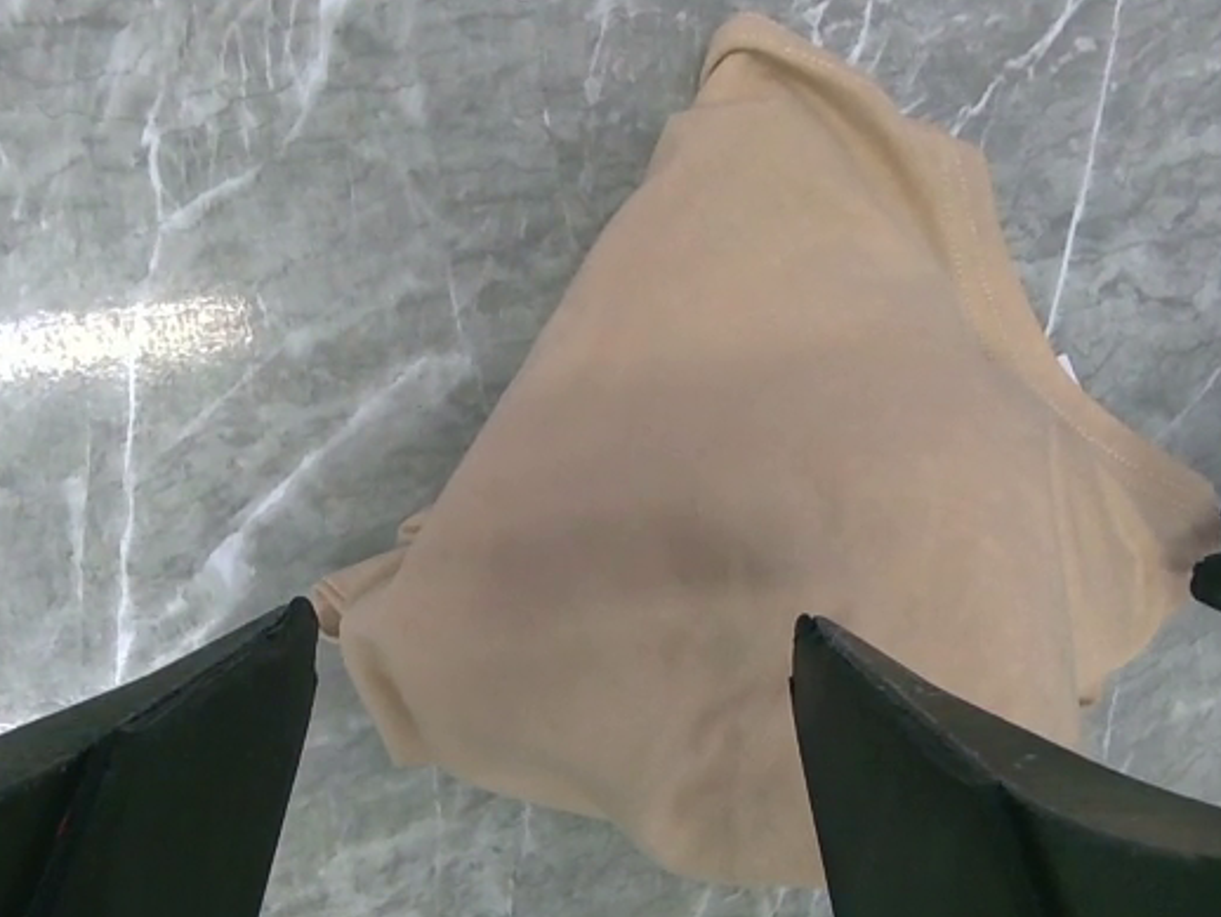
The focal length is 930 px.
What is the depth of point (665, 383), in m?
0.25
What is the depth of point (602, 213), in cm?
28.0
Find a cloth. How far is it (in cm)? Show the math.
Position in the image: (793, 399)
Opposite edges: (535, 347), (1075, 738)
Size in the image = sqrt((1075 - 535)^2 + (738 - 347)^2) = 667 px
True size ≈ 18.3 cm
Depth = focal length * true size / size in the image = 930 * 18.3 / 667 = 25.5 cm
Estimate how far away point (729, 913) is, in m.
0.33
